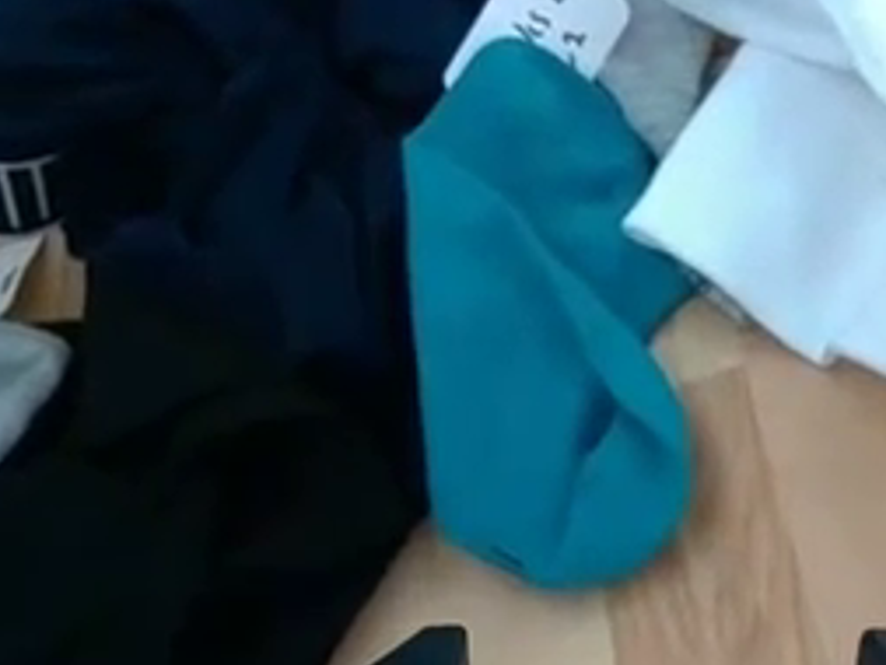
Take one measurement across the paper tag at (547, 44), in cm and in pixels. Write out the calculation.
True size: about 3.4 cm
Endpoints: (487, 8), (594, 73)
Apparent size = sqrt((594 - 487)^2 + (73 - 8)^2) = 125 px
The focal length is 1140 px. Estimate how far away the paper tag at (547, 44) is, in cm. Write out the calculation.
Distance = focal length * true size / apparent size = 1140 * 3.4 / 125 = 31.0 cm
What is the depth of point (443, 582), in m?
0.286
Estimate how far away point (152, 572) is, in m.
0.279
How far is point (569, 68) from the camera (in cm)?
30.4
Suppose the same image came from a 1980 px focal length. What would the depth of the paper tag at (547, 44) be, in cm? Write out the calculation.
Distance = focal length * true size / apparent size = 1980 * 3.4 / 125 = 53.9 cm
